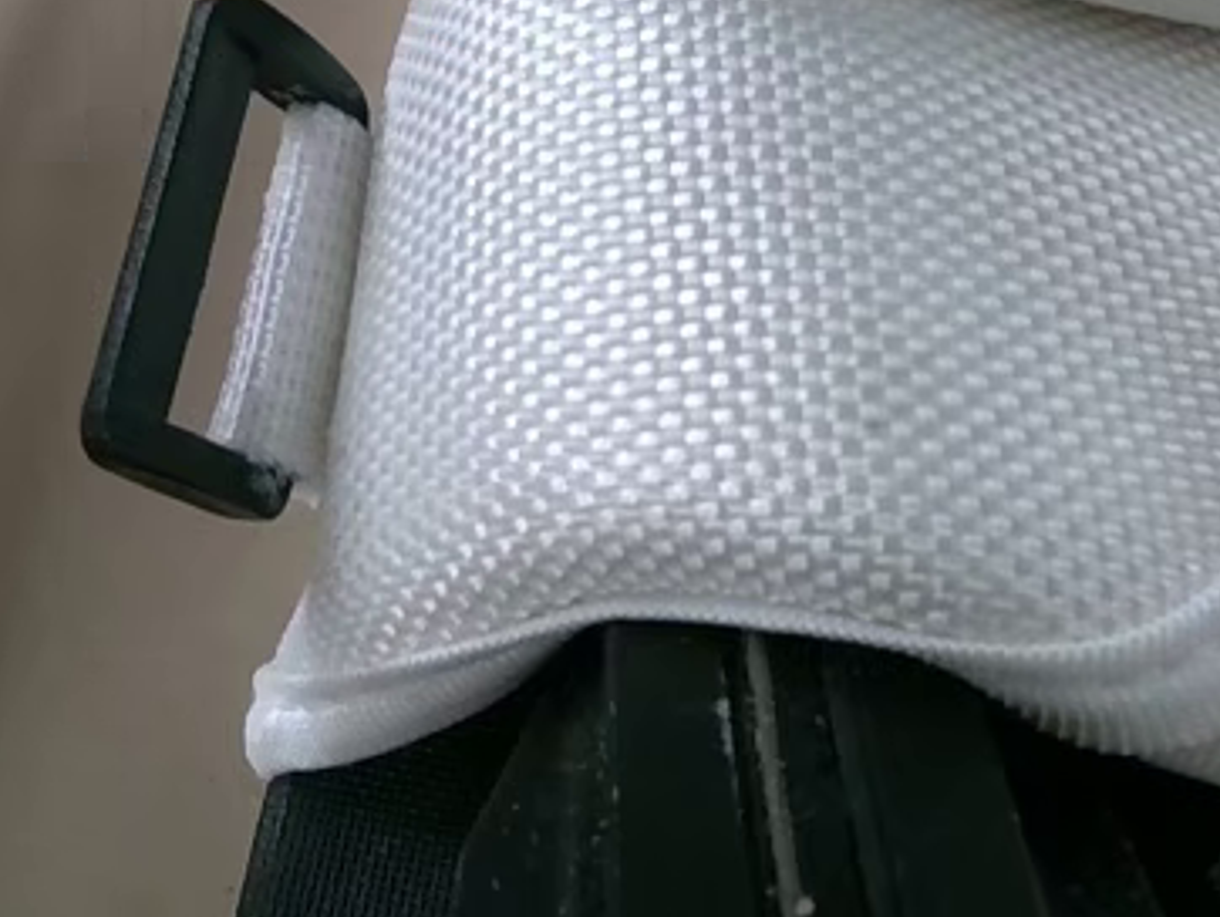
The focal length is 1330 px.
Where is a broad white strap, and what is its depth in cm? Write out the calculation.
Pixel: (294, 321)
Edges: (266, 459), (319, 105)
Apparent span = √((319 - 266)² + (459 - 105)²) = 358 px
Actual span ≈ 2.7 cm
Distance from the camera = focal length · actual span / apparent span = 1330 · 2.7 / 358 = 10.0 cm
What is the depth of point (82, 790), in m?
0.130
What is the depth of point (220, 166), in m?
0.094
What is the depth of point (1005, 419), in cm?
6.7
